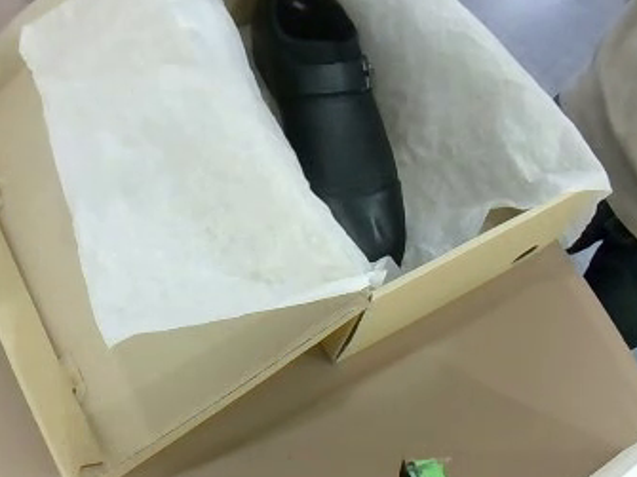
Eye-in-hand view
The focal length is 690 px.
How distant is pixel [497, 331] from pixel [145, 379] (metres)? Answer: 0.315m
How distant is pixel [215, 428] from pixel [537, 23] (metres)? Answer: 1.746m
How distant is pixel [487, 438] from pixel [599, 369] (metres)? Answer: 0.126m
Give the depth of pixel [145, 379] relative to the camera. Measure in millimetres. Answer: 580mm
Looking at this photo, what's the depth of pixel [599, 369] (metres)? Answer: 0.590m
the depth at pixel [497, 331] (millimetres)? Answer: 607mm
